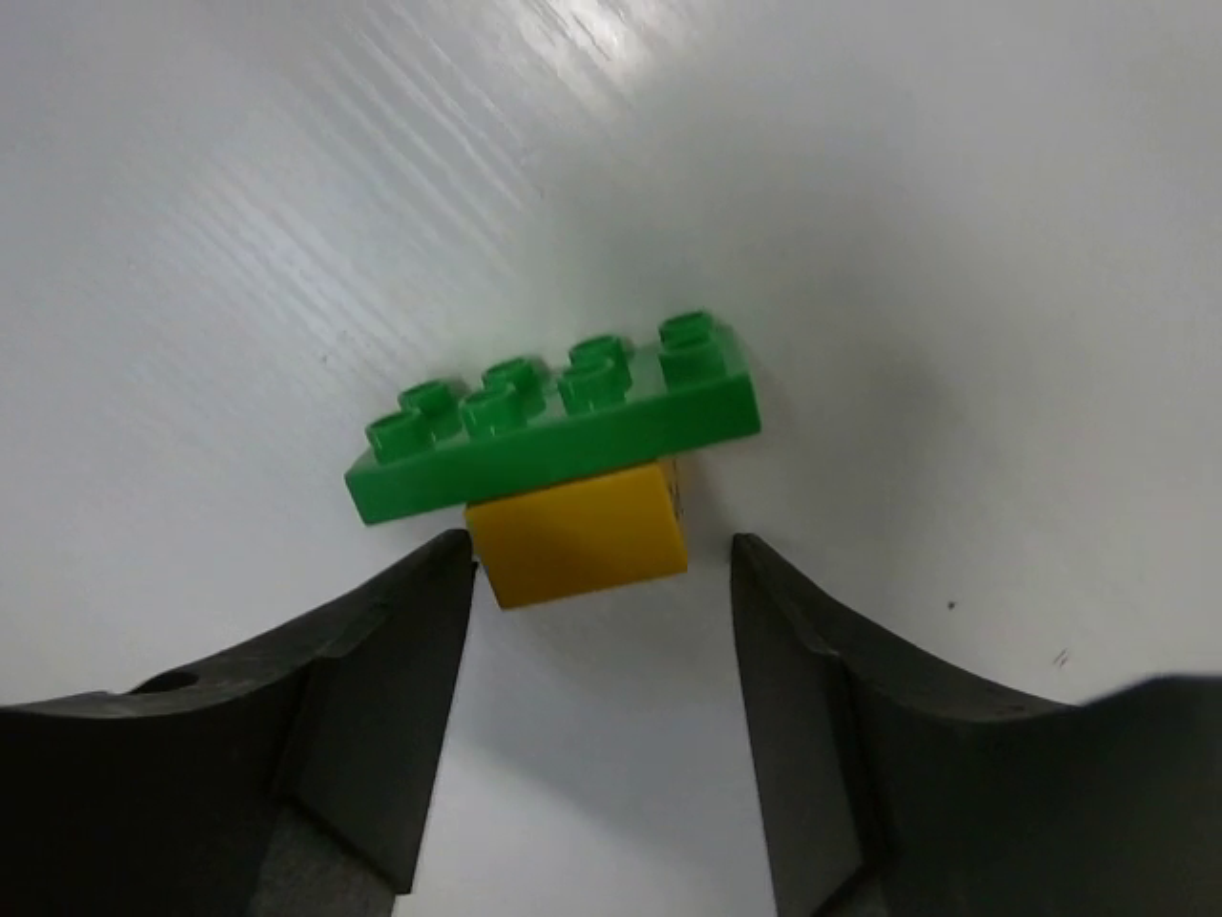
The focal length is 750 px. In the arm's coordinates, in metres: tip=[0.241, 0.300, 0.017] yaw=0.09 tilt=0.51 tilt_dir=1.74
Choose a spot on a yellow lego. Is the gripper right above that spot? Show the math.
Yellow lego: at (577, 535)
Spot straight below the gripper: (599, 543)
Error right in the image ≈ 0.000 m
Error up in the image ≈ 0.017 m
Image right, in the arm's axes = (cos(yaw), sin(yaw)) = (cos(0.09), sin(0.09)) = (0.996, 0.090)
Image up, in the arm's axes = (-sin(yaw), cos(yaw)) = (-0.090, 0.996)
Move = error right × image right + error up × image up = 0.000 × (0.996, 0.090) + 0.017 × (-0.090, 0.996) = (-0.002, 0.017) m
Goal = tip + move = (0.241, 0.300) + (-0.002, 0.017) = (0.239, 0.317) m
Length of the move = √((-0.002)² + 0.017²) = 0.017 m
Lined up (within 0.02 m)? 0.017 < 0.02, so yes
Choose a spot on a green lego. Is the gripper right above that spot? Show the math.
Green lego: at (554, 421)
Spot straight below the gripper: (599, 543)
Error right in the image ≈ -0.003 m
Error up in the image ≈ 0.035 m
Image right, in the arm's axes = (cos(yaw), sin(yaw)) = (cos(0.09), sin(0.09)) = (0.996, 0.090)
Image up, in the arm's axes = (-sin(yaw), cos(yaw)) = (-0.090, 0.996)
Move = error right × image right + error up × image up = -0.003 × (0.996, 0.090) + 0.035 × (-0.090, 0.996) = (-0.006, 0.035) m
Goal = tip + move = (0.241, 0.300) + (-0.006, 0.035) = (0.235, 0.335) m
Length of the move = √((-0.006)² + 0.035²) = 0.036 m
Lined up (within 0.02 m)? 0.036 ≥ 0.02, so no
